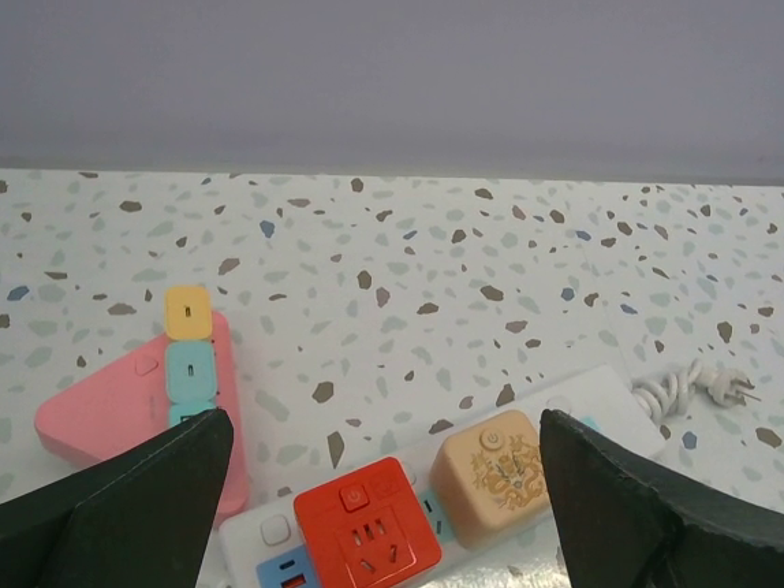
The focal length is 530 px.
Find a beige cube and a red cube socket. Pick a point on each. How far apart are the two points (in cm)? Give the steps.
Beige cube: at (488, 482), depth ≈ 28.4 cm
Red cube socket: at (369, 536), depth ≈ 26.1 cm
Difference in the image plane ≈ 6.5 cm
Depth difference = 28.4 - 26.1 = 2.3 cm
Straight-line distance = sqrt(difference in the image plane^2 + depth difference^2) = sqrt(6.5^2 + 2.3^2) = 6.9 cm
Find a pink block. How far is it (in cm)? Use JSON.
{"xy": [108, 413], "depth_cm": 32.0}
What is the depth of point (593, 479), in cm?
10.7
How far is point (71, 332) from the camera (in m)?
0.398
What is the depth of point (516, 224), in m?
0.524
